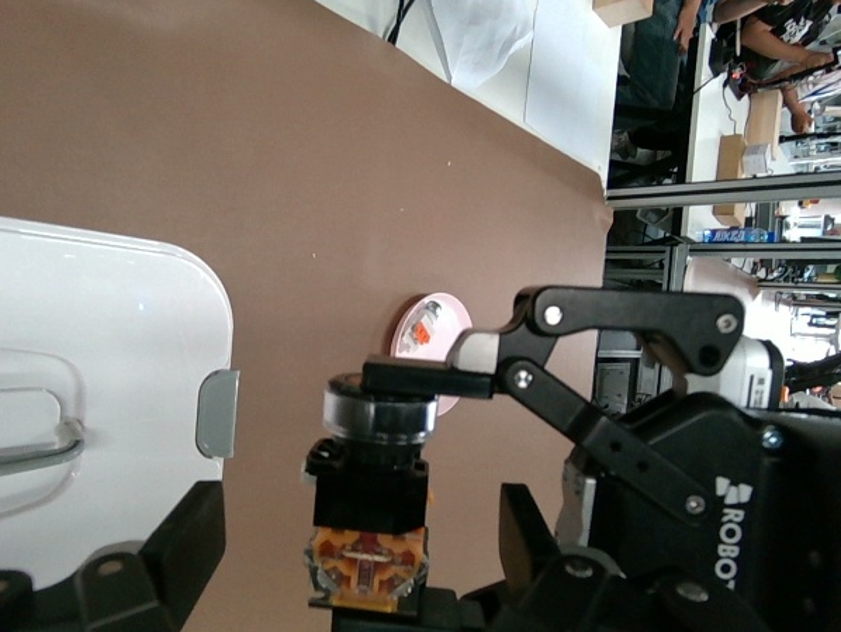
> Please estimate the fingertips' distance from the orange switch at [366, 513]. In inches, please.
0.5 in
